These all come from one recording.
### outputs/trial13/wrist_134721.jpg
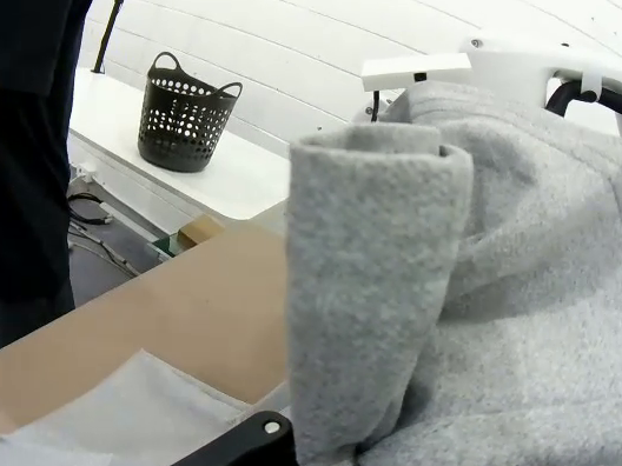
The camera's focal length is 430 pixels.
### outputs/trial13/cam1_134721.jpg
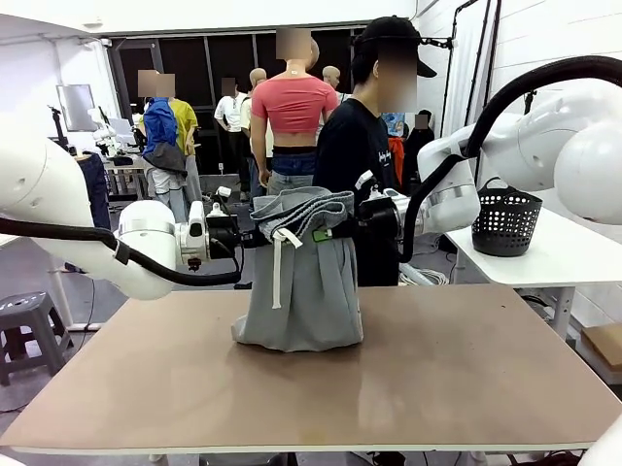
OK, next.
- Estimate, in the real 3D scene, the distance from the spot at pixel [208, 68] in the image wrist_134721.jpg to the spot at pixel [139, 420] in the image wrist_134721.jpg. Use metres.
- About 1.78 meters.
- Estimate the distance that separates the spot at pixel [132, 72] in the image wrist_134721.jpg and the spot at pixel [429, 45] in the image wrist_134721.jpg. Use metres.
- About 1.47 meters.
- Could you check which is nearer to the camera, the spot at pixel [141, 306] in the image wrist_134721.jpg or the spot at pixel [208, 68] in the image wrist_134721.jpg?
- The spot at pixel [141, 306] in the image wrist_134721.jpg.
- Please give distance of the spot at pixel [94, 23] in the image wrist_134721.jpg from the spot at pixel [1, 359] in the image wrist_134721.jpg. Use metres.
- About 2.26 meters.
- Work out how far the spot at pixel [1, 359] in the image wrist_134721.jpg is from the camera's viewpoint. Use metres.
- About 0.35 meters.
